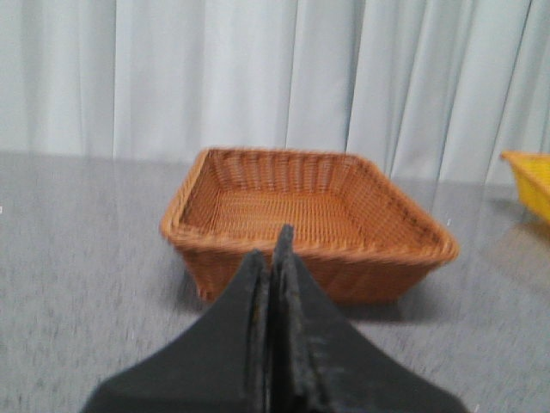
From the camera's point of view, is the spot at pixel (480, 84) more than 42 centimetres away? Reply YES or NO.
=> YES
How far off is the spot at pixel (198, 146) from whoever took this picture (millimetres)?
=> approximately 787 millimetres
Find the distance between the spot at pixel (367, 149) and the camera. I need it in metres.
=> approximately 0.798 metres
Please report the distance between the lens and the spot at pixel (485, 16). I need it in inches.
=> approximately 29.3 inches
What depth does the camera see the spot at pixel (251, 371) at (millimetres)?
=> approximately 68 millimetres
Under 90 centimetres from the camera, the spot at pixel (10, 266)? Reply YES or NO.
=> YES
